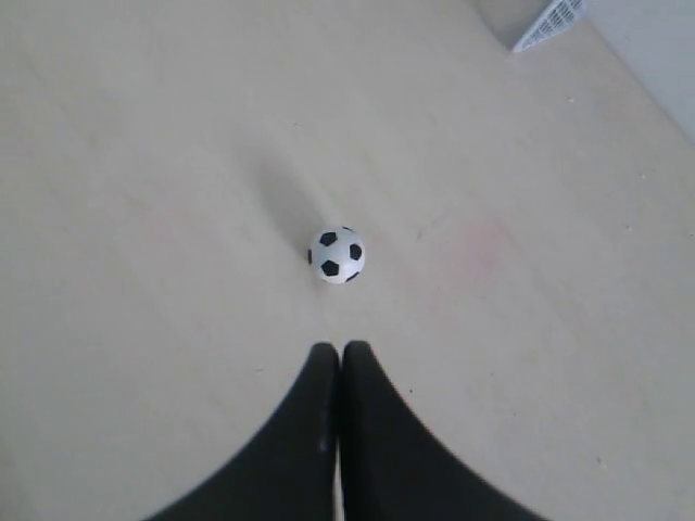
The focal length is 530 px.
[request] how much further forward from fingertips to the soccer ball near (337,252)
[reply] Close to 7.4 in.
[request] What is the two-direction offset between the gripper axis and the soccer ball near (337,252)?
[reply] Shift 0.1 in to the left and 1.7 in down.
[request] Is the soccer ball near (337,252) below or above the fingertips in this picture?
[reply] In the picture, the soccer ball near (337,252) is above the fingertips.
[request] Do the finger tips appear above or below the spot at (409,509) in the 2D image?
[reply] In the 2D image, the finger tips are above the spot at (409,509).
